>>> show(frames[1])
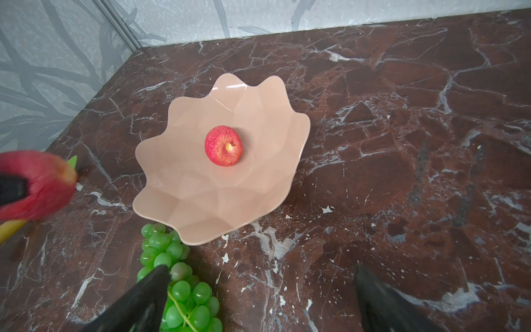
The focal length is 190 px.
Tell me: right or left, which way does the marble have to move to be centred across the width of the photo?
left
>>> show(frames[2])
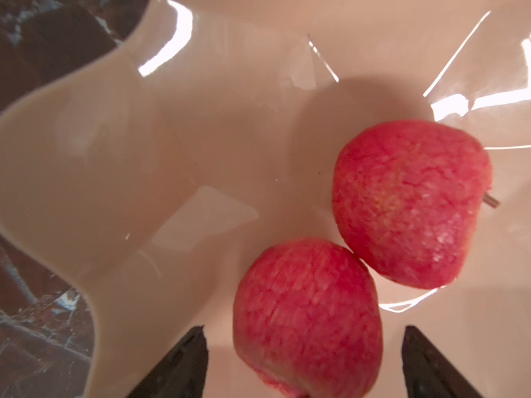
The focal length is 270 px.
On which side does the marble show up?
left
